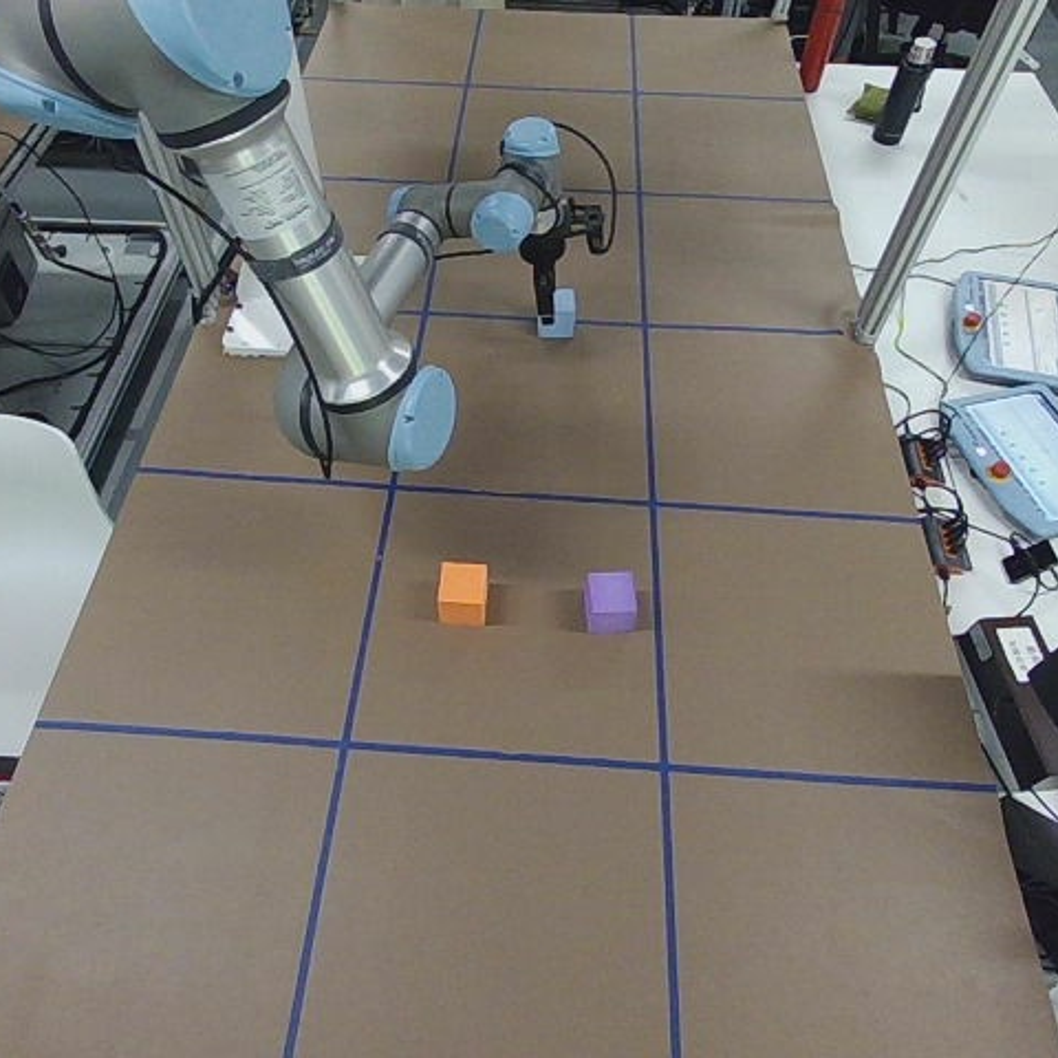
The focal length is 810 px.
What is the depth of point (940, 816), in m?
0.969
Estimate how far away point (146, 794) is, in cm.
98.3
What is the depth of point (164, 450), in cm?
128.7
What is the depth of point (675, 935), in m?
0.896
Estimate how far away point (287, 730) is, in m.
1.030
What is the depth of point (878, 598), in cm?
114.1
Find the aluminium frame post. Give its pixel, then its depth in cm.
(1006, 40), 102.1 cm
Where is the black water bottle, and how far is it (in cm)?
(907, 95), 190.8 cm
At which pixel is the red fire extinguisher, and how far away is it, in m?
(823, 34), 1.993 m
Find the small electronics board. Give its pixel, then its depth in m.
(942, 514), 1.300 m
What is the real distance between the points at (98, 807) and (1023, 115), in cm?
251.8
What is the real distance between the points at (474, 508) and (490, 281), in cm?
52.5
